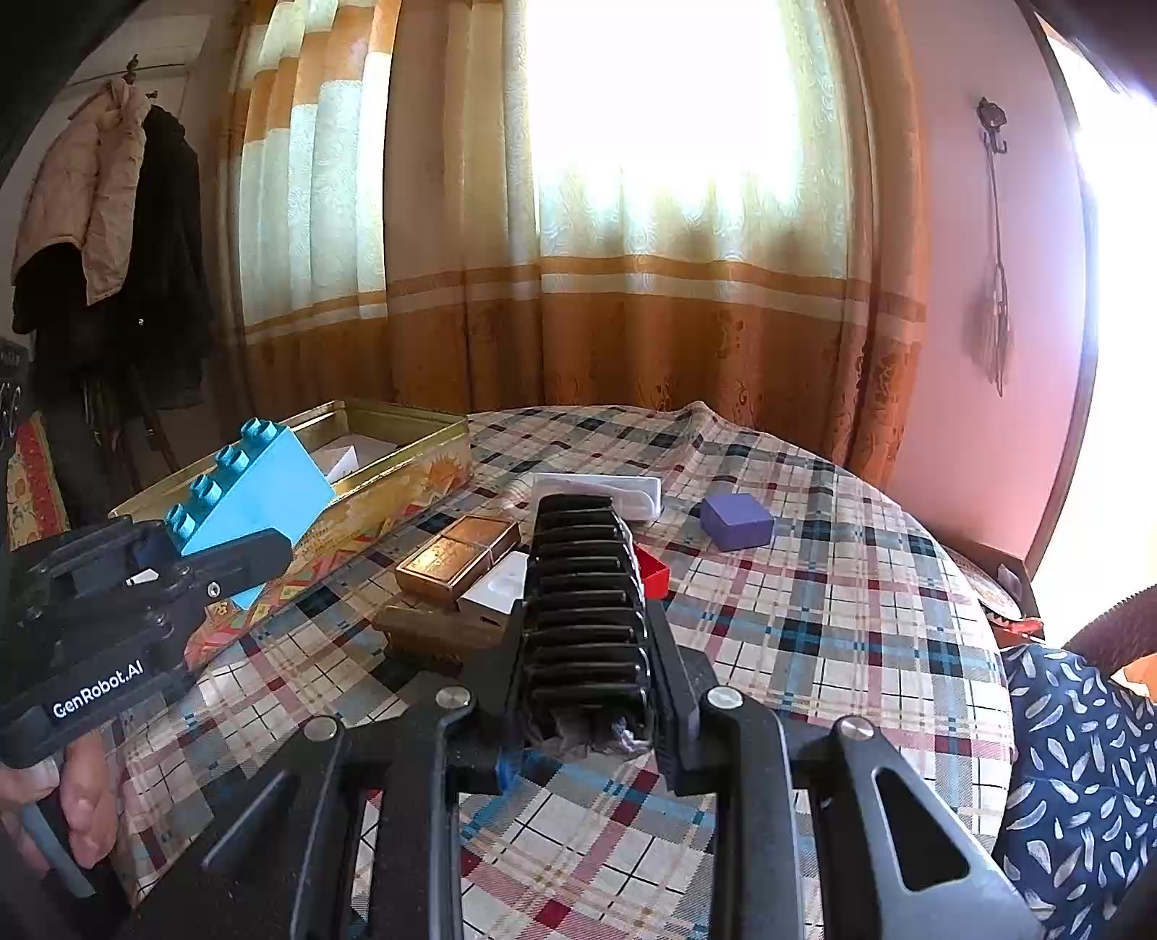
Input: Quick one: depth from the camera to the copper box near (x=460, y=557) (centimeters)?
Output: 24.1
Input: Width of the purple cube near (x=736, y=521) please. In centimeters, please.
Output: 5.1
